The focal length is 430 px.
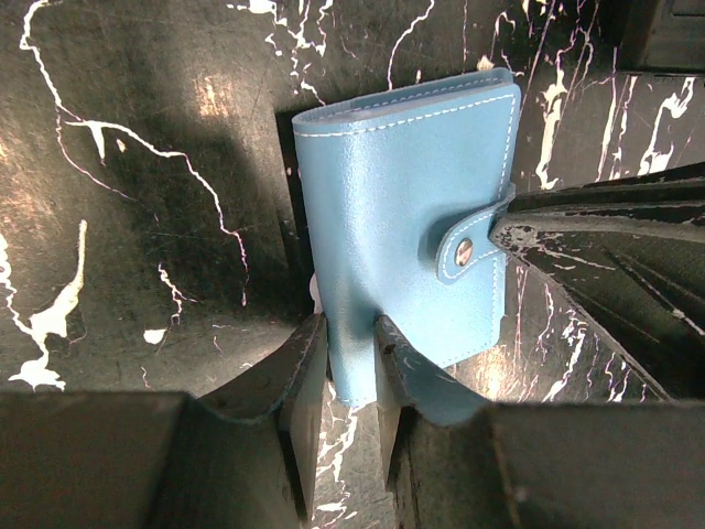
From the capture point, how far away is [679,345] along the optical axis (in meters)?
0.122

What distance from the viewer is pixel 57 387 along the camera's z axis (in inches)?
4.81

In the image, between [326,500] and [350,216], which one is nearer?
[350,216]

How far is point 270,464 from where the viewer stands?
0.185ft

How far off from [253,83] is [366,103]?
32 millimetres

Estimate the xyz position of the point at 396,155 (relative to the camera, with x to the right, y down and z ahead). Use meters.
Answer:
(0.012, -0.031, 0.118)

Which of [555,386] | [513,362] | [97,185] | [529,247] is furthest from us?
[555,386]

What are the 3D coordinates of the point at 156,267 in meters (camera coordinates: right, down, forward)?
(-0.056, 0.000, 0.121)

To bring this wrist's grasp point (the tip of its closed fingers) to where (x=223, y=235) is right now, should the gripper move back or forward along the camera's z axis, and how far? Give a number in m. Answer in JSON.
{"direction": "back", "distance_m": 0.023}

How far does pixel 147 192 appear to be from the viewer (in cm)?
11.2

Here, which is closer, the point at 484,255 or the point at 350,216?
the point at 350,216

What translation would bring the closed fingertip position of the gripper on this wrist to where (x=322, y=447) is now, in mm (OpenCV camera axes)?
(-12, 56, 32)

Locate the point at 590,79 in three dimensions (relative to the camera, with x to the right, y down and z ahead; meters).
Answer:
(0.092, -0.074, 0.166)

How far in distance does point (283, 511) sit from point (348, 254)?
73mm

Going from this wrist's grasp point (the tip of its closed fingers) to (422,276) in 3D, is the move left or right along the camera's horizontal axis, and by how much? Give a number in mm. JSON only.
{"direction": "right", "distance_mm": 25}

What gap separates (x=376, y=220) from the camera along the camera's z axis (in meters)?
0.126

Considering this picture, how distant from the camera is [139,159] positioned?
0.108 m

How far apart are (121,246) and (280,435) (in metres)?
0.079

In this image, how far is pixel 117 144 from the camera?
105 millimetres

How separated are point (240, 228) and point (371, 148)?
4.5 cm

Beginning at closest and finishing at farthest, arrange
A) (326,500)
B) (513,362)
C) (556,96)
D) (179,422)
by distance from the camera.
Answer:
(179,422)
(556,96)
(326,500)
(513,362)

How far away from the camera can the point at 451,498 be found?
53mm

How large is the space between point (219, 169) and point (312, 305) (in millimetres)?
56

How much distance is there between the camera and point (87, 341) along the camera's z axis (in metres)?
0.121

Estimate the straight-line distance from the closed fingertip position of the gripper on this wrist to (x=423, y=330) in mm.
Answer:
29

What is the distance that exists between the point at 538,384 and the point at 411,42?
19.2 centimetres

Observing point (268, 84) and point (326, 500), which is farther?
point (326, 500)
